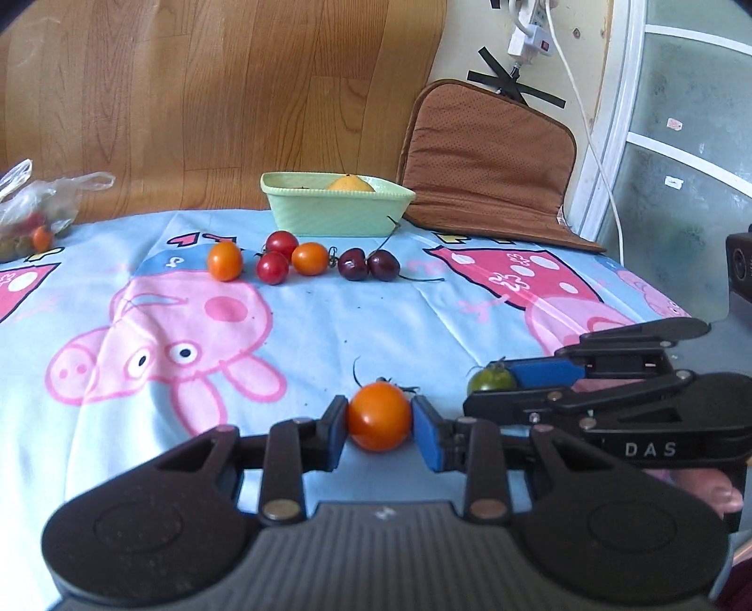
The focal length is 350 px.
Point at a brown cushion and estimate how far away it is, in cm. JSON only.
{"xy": [489, 160], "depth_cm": 54.2}
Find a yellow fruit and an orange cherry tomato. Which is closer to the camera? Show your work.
Yellow fruit: pixel (350, 184), depth ≈ 36.2 cm
Orange cherry tomato: pixel (379, 416), depth ≈ 14.1 cm
Comparison: 14.1 < 36.2
Answer: orange cherry tomato
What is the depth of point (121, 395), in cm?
14.2
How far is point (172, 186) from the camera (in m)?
0.416
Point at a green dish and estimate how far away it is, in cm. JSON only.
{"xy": [339, 216], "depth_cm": 35.5}
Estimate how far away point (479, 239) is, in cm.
44.0
